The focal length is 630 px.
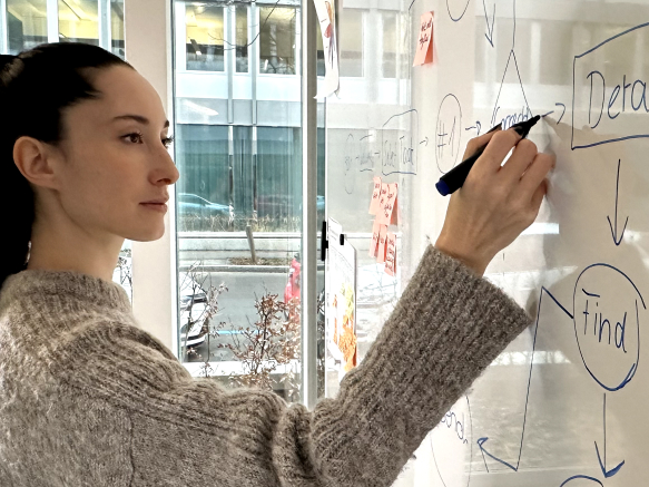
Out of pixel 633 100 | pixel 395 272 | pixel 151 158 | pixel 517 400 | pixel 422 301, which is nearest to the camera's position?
pixel 633 100

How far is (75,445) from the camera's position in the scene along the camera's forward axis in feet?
2.05

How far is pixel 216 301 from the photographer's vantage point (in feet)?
8.13

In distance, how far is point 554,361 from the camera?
629mm

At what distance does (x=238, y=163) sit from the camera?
2.46 meters

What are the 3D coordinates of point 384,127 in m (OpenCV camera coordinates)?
(0.12, -0.23, 1.24)

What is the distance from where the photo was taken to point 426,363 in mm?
578

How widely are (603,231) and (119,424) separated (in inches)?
18.9

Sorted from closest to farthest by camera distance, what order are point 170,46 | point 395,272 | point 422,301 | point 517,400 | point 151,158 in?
point 422,301 < point 517,400 < point 151,158 < point 395,272 < point 170,46

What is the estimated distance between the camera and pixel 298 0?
243 centimetres

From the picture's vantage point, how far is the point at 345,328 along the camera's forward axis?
64.3 inches

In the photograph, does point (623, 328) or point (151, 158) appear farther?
point (151, 158)

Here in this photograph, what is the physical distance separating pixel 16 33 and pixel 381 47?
161 centimetres

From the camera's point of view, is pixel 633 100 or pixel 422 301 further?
pixel 422 301

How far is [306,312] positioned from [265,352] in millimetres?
228

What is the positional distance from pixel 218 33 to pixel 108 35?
0.40 metres

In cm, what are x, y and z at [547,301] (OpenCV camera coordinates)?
(22, 6, 64)

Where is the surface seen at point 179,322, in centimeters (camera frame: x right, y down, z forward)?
(-56, 31, 243)

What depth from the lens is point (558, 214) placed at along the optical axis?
0.62 metres

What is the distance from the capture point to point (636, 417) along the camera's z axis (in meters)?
0.51

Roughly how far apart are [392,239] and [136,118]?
0.53 meters

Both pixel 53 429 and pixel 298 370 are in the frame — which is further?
pixel 298 370

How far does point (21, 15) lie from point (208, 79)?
27.2 inches
